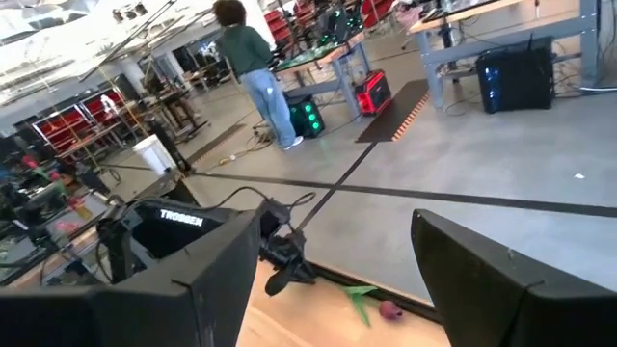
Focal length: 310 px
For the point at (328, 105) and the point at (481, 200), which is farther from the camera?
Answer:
The point at (328, 105) is farther.
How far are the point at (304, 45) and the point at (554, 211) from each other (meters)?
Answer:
roughly 3.35 m
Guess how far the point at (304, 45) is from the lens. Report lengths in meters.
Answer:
The depth is 4.11 m.
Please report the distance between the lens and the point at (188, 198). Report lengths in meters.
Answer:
The camera is 2.89 m from the point at (188, 198).
